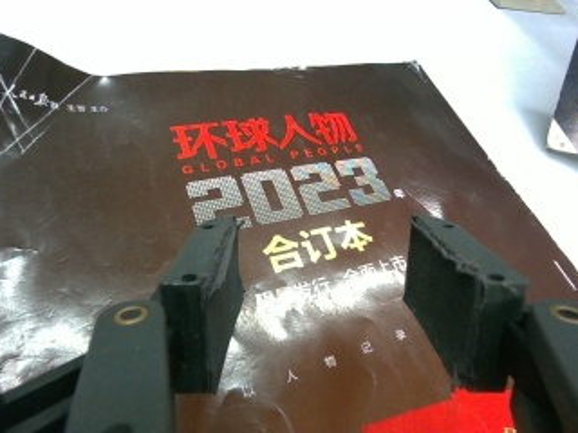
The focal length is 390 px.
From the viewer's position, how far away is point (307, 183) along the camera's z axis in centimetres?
15.1

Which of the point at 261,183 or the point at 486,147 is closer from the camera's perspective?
the point at 261,183

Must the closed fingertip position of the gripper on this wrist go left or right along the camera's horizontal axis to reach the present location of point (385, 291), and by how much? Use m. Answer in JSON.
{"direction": "right", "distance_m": 0.022}

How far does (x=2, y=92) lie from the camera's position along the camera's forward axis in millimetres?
124

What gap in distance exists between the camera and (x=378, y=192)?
157 mm

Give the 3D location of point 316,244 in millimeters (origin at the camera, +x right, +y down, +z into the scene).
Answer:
(10, 10, 137)

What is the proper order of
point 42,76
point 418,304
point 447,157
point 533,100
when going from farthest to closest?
point 533,100, point 447,157, point 42,76, point 418,304

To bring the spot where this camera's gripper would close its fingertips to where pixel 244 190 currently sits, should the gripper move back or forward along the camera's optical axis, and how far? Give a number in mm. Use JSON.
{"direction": "forward", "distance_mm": 29}

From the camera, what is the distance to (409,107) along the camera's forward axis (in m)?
0.194

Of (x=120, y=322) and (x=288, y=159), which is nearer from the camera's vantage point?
(x=120, y=322)

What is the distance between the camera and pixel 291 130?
16.4 cm

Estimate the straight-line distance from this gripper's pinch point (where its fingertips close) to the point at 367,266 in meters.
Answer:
0.030

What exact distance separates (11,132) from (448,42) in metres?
0.246

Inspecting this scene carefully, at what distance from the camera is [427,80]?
212 millimetres

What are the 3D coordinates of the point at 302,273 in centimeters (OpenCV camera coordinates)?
(0.4, 1.9, 13.0)

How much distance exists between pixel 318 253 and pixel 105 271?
0.067m

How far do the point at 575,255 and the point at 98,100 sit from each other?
0.204 metres

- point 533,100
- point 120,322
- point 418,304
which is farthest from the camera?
point 533,100

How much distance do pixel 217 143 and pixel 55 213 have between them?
0.199 feet

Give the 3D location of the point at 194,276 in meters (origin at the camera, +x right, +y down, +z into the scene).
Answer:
(-0.017, 0.011, 0.071)

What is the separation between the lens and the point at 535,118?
8.81 inches

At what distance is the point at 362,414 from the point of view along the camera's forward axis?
0.109 m

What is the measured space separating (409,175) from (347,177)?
1.15 inches

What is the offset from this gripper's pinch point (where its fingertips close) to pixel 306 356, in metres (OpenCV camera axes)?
(-0.006, 0.033, 0.001)

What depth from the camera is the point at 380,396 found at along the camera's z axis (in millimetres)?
113

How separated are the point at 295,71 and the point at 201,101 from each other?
52 mm

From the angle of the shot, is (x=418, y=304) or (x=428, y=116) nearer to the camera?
(x=418, y=304)
